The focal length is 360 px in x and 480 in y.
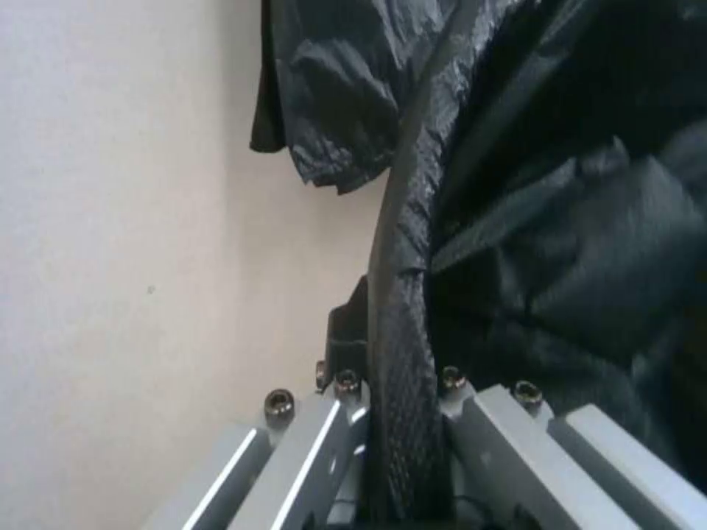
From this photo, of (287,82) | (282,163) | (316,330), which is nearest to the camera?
(287,82)

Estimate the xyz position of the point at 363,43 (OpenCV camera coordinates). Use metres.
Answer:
(0.008, -0.134, 0.277)

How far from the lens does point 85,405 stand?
34.2cm

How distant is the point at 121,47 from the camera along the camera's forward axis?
0.857 feet

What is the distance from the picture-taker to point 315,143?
280mm

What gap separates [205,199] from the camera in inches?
13.12

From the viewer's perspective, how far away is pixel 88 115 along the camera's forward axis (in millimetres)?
266

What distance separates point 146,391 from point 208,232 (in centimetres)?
14.5

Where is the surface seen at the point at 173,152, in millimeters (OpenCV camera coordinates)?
(-155, -78, 305)

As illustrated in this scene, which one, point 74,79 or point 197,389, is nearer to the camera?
point 74,79

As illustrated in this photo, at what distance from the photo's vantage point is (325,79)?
0.881ft

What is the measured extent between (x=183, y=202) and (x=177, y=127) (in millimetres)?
51

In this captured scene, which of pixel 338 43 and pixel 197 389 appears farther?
pixel 197 389

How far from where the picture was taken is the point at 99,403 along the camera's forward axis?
34.8 centimetres

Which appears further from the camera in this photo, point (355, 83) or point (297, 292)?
point (297, 292)

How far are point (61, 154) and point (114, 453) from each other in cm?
23.9

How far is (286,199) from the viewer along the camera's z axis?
1.233 feet

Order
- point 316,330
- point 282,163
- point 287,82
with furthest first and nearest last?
point 316,330 → point 282,163 → point 287,82

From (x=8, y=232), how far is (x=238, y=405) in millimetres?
257

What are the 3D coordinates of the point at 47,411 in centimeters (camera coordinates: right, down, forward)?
(-28.2, 9.5, 32.5)

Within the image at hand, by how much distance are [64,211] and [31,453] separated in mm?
185

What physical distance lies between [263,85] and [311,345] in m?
0.277

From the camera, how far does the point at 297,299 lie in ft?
1.412
